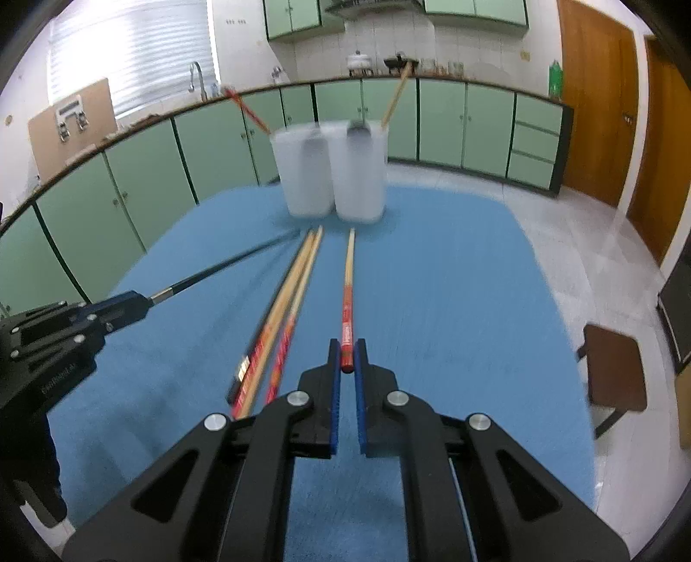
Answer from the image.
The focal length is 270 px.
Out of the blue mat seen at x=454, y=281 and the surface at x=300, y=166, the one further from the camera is the surface at x=300, y=166.
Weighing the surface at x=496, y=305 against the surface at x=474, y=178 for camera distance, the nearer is the surface at x=496, y=305.
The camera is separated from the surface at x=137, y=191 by 97.5 centimeters.
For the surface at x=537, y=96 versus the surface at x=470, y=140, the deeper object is the surface at x=470, y=140.
